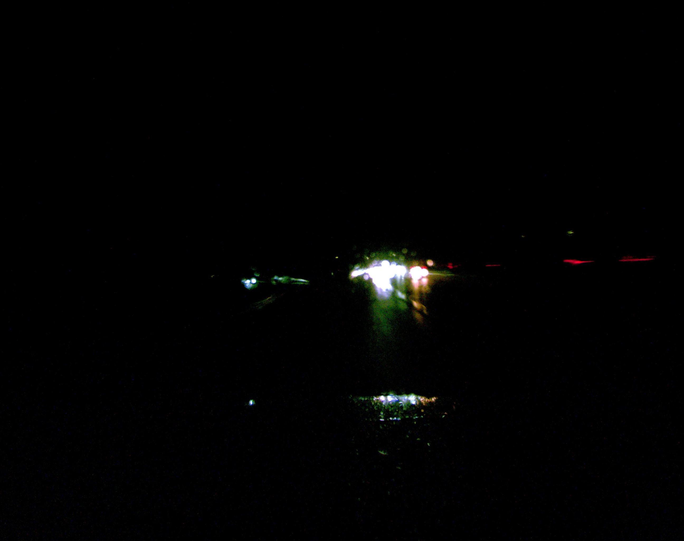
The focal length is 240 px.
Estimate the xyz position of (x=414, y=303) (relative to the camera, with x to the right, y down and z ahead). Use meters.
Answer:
(3.24, 1.39, 10.98)

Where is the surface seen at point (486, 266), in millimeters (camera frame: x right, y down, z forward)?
(18630, -904, 31239)

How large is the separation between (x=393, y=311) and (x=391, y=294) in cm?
582

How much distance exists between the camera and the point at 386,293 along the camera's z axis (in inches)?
626

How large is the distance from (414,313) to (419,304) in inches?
83.2

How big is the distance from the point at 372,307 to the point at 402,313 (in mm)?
1939

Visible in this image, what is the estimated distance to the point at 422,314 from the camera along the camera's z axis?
27.5 feet

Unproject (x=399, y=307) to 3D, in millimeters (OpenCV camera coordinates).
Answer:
(2338, 1450, 10084)

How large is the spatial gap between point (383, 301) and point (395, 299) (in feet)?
3.40

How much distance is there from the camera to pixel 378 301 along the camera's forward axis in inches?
483

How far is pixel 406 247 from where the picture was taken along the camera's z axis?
9.67 feet

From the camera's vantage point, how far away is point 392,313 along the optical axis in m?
8.91

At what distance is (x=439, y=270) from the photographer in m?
47.1

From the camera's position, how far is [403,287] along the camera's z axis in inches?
793

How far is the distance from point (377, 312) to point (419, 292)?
23.2 feet

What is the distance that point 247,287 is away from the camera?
125 feet

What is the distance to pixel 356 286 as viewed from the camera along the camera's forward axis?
2413cm
